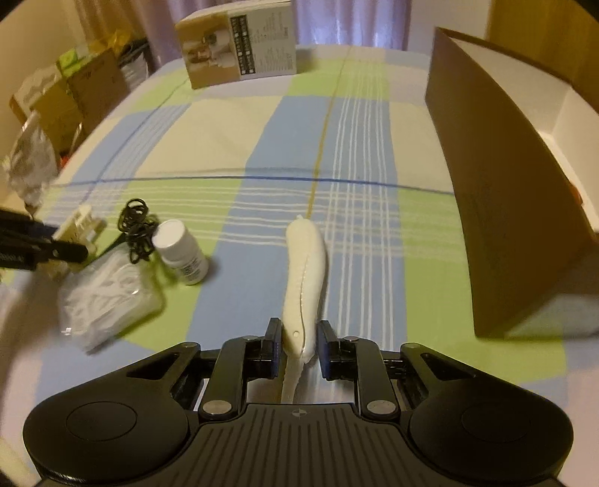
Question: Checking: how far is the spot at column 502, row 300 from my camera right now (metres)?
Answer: 0.132 metres, roughly.

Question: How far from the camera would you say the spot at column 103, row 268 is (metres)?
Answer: About 0.184 metres.

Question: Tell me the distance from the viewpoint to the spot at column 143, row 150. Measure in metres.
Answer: The spot at column 143, row 150 sits about 0.310 metres away.

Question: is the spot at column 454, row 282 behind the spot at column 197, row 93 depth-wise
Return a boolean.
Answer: False

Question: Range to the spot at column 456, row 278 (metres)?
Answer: Looks like 0.186 metres.

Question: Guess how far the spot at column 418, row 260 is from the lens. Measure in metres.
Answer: About 0.198 metres from the camera.

